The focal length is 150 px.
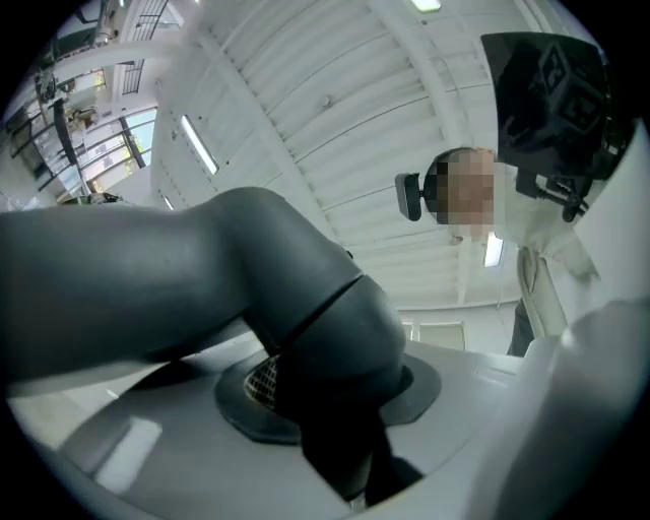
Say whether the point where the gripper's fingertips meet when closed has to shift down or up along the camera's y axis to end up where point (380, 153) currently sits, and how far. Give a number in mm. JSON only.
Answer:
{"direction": "up", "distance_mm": 1066}

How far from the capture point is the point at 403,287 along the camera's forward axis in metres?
2.283

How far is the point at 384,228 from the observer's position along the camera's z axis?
5.856ft

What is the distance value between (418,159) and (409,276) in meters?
1.569

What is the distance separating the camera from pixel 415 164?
1202 mm

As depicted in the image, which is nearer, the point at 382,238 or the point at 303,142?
the point at 303,142

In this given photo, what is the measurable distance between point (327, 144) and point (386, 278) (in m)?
2.018

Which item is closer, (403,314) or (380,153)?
(380,153)

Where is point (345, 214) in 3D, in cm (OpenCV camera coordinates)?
(28.0, -54.1, 188.3)

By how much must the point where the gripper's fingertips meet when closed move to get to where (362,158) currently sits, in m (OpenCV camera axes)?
(0.383, -1.058, 1.269)

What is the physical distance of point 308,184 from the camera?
5.892 ft

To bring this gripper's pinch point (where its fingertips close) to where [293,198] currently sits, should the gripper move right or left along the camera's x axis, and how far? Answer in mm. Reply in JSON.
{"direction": "left", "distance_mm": 427}

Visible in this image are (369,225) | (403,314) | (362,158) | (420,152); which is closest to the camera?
(420,152)

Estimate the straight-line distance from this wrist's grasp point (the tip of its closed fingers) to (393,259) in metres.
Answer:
2.153

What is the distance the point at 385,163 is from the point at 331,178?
2.009 ft

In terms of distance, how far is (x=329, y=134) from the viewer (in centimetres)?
131.8

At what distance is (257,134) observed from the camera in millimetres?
1532

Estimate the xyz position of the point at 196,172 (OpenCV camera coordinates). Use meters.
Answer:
(-2.530, -1.707, 2.299)

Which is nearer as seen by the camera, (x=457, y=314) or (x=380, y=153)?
(x=380, y=153)

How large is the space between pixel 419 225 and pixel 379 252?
2.130ft

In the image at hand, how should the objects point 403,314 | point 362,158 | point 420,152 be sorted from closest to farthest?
point 420,152 < point 362,158 < point 403,314

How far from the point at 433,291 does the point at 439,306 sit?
28.7 cm

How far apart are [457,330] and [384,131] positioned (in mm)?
2905

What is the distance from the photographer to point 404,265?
2.015 metres

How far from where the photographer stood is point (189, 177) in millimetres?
2500

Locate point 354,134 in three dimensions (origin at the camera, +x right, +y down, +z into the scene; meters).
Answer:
(0.305, -1.200, 1.242)

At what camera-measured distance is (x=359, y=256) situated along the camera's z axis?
7.353 ft
